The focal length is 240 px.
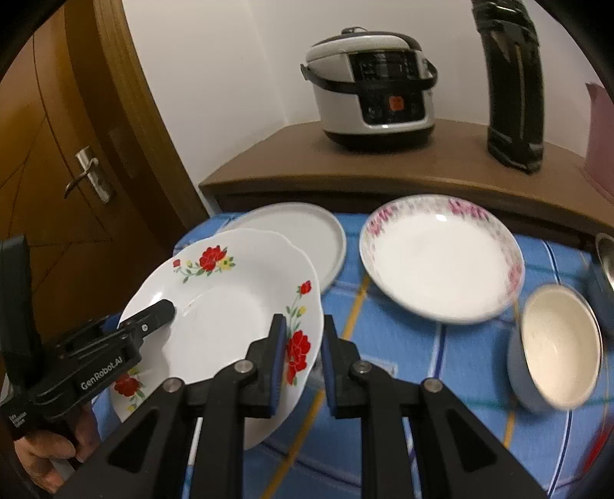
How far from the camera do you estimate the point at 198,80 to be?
0.360m

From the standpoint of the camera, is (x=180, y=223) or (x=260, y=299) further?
(x=180, y=223)

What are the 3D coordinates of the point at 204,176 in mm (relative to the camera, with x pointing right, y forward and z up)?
(-206, 456, 186)

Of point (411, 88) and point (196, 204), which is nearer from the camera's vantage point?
point (411, 88)

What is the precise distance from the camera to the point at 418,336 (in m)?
0.170

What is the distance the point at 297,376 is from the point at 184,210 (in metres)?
0.429

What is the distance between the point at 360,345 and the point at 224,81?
60.2cm

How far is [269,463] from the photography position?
12.4cm

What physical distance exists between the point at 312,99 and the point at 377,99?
1.359 feet

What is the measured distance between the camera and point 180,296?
182mm

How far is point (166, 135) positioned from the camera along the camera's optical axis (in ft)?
1.123

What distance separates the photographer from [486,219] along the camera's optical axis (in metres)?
0.205

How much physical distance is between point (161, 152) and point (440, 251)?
0.467 metres

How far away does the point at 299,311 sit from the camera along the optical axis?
0.410ft

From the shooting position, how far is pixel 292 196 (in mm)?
370

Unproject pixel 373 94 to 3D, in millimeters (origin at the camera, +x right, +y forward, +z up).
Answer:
(103, 255, 234)

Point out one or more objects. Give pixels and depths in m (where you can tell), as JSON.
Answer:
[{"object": "cream bowl", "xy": [556, 353]}, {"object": "brown shelf", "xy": [383, 172], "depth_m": 0.280}]

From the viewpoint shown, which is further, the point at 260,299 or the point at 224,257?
the point at 224,257
